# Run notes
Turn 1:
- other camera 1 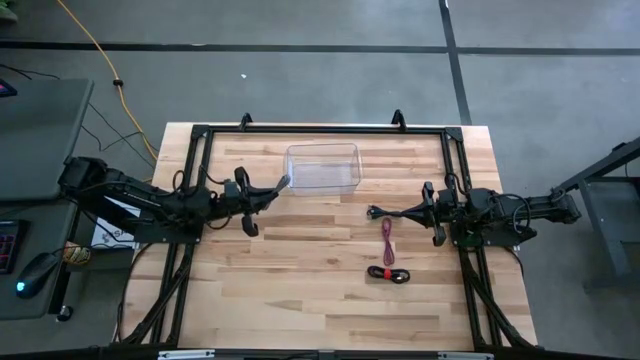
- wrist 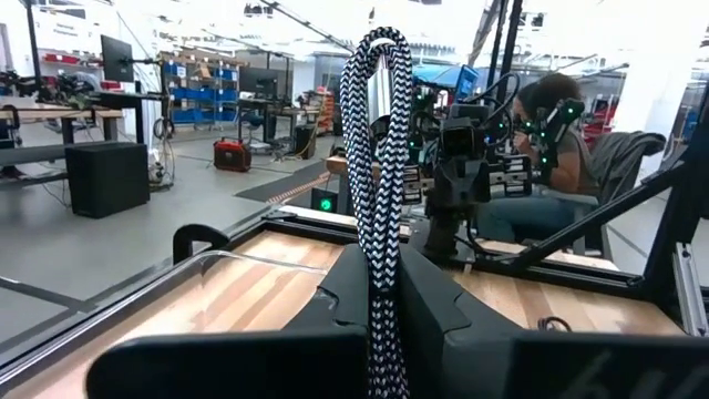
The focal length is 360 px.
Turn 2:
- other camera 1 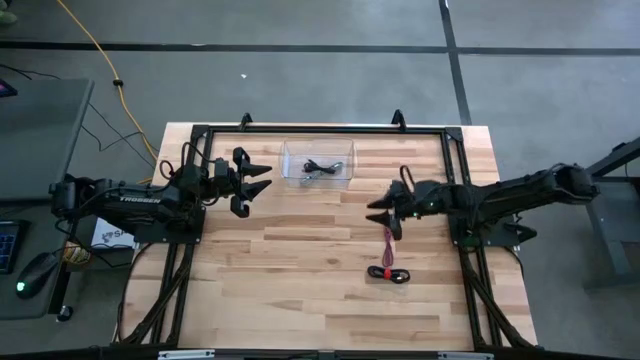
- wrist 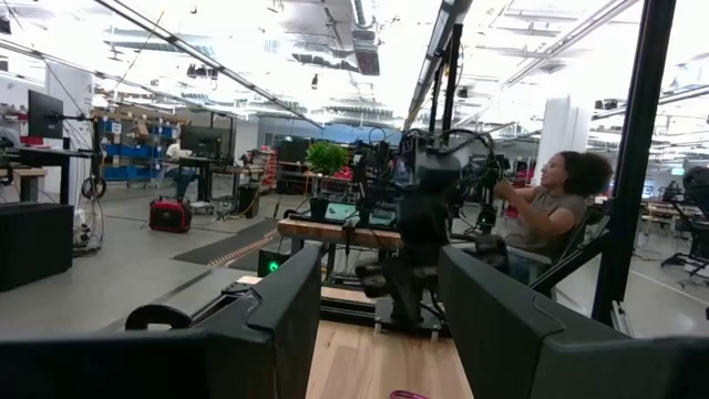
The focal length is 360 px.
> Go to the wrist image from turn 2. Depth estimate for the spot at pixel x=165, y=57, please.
The depth is 525.8cm.
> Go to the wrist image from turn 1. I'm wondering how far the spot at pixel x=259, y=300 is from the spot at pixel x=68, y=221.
They're about 308.6cm apart.
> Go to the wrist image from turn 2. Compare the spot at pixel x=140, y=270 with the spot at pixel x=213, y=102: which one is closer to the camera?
It's the spot at pixel x=140, y=270.
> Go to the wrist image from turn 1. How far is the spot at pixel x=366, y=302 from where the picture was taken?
Its depth is about 7.1cm.
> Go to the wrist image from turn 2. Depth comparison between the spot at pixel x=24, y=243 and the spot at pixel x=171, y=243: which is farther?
The spot at pixel x=171, y=243 sits farther back.
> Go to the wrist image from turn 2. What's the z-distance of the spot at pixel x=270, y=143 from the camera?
It's about 560.3cm away.
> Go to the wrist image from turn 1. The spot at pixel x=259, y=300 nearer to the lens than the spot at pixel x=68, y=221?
Yes
